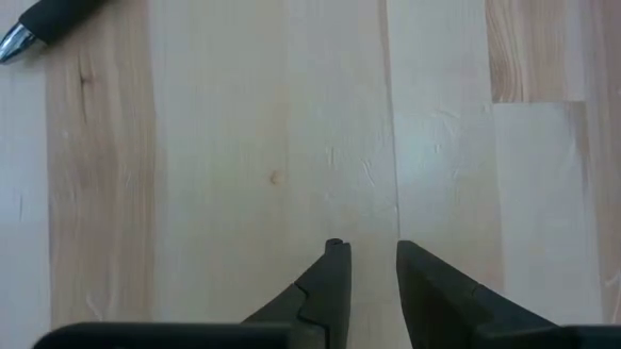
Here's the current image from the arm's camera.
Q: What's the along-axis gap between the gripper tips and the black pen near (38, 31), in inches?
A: 1.6 inches
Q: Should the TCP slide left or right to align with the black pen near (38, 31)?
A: left
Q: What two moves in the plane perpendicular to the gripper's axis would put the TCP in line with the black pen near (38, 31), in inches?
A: 4.7 inches left / 2.6 inches up
